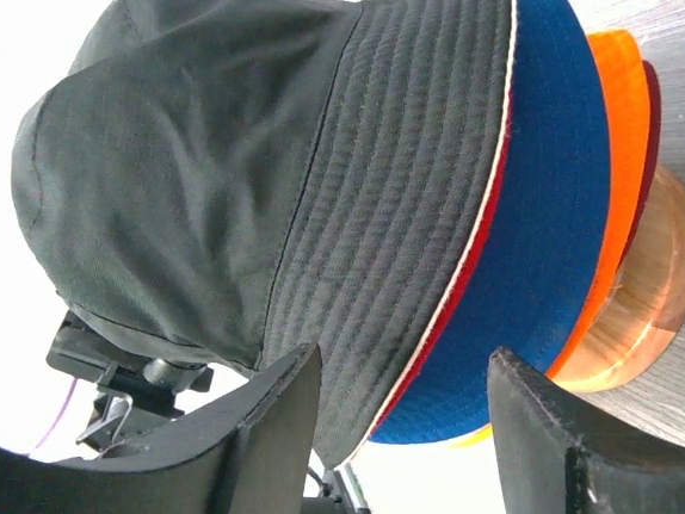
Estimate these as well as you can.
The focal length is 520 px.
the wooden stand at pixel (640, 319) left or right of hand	right
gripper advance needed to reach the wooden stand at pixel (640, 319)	8 centimeters
